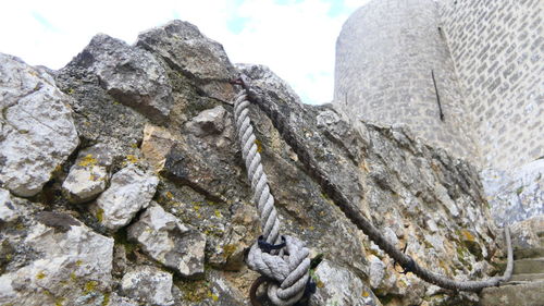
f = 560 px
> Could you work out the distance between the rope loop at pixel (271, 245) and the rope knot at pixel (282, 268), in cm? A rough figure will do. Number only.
6
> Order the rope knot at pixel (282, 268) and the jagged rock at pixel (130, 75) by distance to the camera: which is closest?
rope knot
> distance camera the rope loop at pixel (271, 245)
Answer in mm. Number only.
1072
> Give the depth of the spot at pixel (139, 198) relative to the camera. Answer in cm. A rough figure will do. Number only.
109
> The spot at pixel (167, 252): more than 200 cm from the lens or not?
No
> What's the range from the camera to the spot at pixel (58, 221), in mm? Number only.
974
